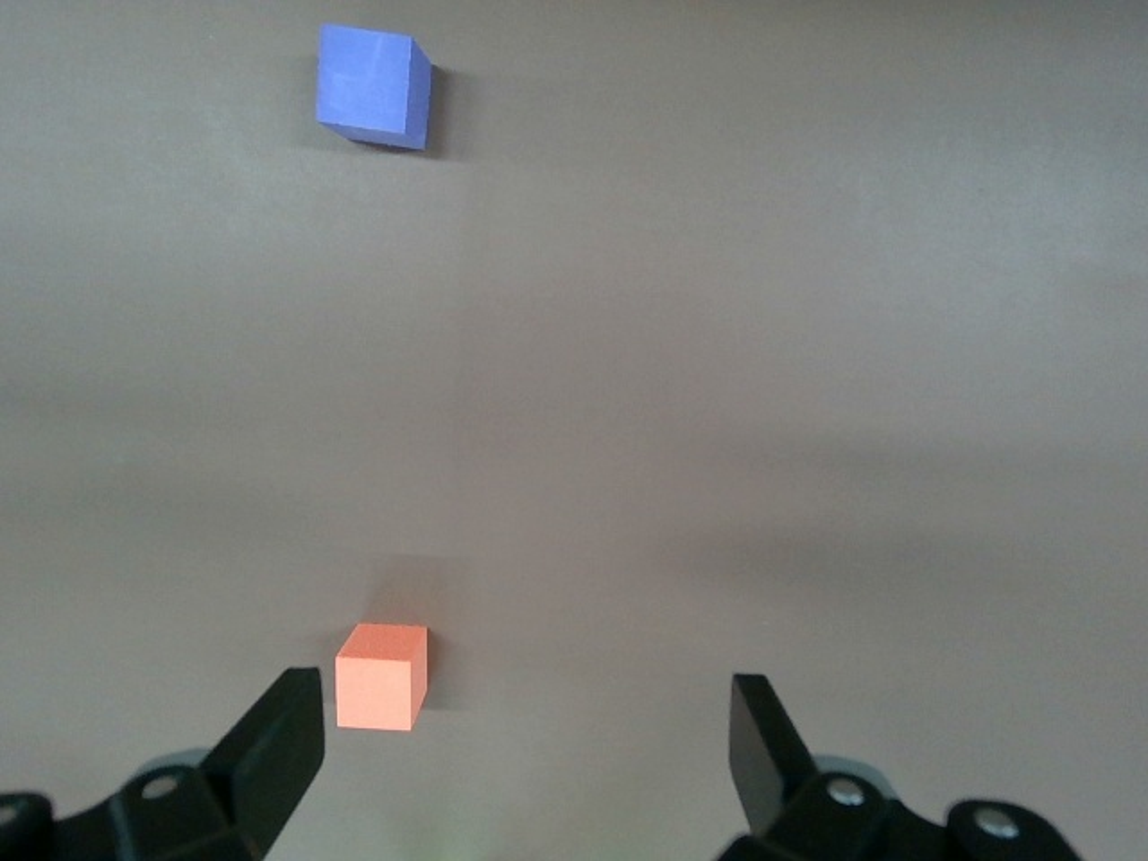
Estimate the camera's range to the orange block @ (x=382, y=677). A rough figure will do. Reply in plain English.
In camera coordinates, the orange block @ (x=382, y=677) has a depth of 55cm.
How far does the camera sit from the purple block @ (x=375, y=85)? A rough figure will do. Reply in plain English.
In this image, the depth of the purple block @ (x=375, y=85) is roughly 45cm.
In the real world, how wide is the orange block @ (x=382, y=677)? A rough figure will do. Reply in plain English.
Width-wise, the orange block @ (x=382, y=677) comes in at 8cm.
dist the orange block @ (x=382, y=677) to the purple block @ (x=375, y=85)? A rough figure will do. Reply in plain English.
The segment joining the orange block @ (x=382, y=677) and the purple block @ (x=375, y=85) has a length of 43cm.
